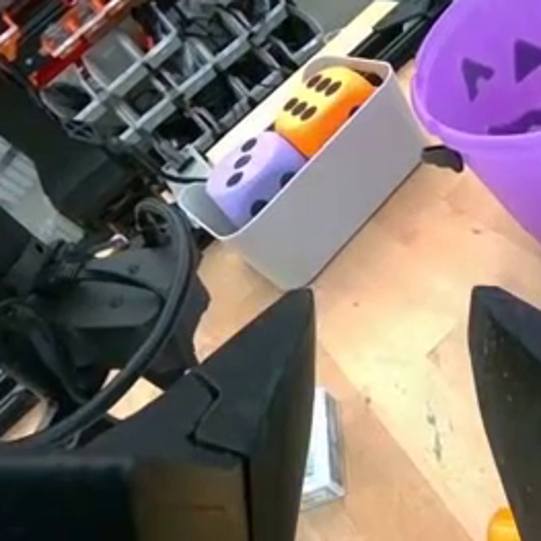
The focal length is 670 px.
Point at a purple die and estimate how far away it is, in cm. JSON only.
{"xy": [247, 179], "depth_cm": 53.7}
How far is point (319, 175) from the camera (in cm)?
50.7
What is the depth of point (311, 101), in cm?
56.0
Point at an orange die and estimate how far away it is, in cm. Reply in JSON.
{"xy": [323, 103], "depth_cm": 54.6}
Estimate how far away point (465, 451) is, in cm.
35.6
